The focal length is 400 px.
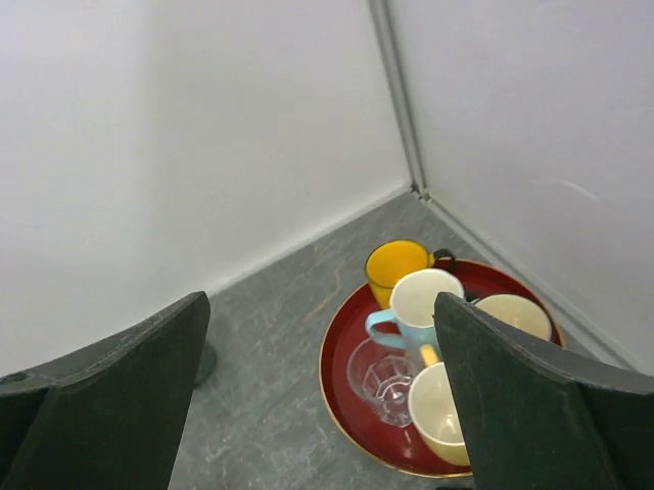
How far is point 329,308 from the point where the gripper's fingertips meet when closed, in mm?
499

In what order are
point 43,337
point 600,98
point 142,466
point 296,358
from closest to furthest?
point 142,466 < point 600,98 < point 296,358 < point 43,337

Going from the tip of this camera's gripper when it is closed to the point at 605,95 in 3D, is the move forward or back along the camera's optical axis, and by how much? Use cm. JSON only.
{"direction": "forward", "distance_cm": 19.3}

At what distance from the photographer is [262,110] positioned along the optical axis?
64.1 centimetres

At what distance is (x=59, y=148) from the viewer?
1.867 ft

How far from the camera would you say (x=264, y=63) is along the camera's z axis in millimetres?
604

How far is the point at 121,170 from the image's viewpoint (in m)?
0.615

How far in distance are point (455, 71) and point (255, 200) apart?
386 mm

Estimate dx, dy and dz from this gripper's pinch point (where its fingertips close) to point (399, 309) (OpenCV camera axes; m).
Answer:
(0.087, 0.053, 0.312)

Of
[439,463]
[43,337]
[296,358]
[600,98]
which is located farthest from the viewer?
[43,337]

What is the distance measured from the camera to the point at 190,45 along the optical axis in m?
0.557

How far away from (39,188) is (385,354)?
0.554 m

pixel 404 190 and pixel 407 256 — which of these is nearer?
pixel 407 256

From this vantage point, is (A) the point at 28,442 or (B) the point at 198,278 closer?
(A) the point at 28,442

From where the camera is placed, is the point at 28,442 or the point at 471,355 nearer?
the point at 28,442

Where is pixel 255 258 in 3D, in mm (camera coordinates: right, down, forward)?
(-136, 25, 787)

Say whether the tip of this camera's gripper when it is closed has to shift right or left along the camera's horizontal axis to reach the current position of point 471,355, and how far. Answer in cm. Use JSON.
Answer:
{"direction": "right", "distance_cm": 4.3}

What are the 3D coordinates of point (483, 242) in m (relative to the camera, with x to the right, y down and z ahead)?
(0.263, -0.006, 0.661)

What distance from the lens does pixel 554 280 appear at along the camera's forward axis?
0.550 meters

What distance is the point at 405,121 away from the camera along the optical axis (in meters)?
0.718

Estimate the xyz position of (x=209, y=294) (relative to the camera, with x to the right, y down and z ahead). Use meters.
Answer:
(-0.217, 0.092, 0.751)

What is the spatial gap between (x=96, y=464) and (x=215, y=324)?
64.8cm

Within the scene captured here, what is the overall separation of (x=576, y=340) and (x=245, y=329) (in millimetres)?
478

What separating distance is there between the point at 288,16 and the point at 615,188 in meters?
0.479

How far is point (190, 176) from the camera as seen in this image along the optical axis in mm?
657

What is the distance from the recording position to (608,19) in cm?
30.9

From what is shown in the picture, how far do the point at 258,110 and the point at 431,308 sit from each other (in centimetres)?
40.8
